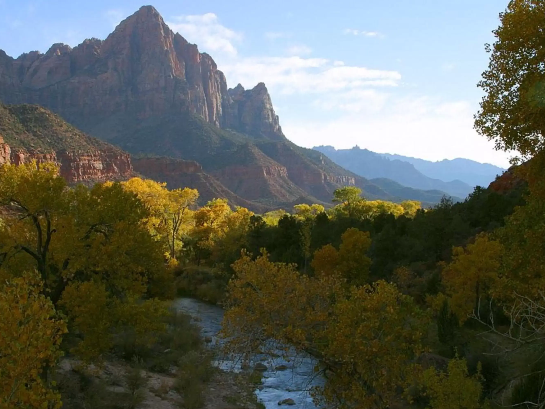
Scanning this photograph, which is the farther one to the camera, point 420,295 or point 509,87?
point 420,295

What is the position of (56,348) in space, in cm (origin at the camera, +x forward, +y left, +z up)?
(1295, 574, -382)

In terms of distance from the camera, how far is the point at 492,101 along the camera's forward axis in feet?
35.4

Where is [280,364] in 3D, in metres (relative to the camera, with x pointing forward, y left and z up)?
(27.23, -0.45, -8.97)

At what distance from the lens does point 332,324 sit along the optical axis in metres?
12.1

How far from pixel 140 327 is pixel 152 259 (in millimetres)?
3034

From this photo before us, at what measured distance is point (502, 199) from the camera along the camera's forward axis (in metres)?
45.9

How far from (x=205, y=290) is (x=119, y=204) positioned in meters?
27.6

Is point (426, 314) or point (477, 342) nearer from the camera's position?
point (426, 314)

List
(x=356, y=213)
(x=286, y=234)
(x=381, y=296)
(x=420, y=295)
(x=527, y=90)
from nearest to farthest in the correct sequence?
1. (x=527, y=90)
2. (x=381, y=296)
3. (x=420, y=295)
4. (x=286, y=234)
5. (x=356, y=213)

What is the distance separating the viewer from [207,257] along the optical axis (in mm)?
59969

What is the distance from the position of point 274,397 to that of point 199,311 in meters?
18.7

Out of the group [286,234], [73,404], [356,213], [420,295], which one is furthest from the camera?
[356,213]

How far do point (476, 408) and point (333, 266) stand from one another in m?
21.0

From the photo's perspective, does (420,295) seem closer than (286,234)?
Yes

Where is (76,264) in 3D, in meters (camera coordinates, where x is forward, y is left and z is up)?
(17.64, 7.10, -2.17)

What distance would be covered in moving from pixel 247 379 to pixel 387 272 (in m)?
22.1

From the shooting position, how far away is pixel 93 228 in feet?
62.7

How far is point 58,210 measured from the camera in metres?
18.6

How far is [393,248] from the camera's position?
44385 mm

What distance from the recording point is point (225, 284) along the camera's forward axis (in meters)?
45.8

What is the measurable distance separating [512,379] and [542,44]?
11.9m

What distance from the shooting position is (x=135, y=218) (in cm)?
1991
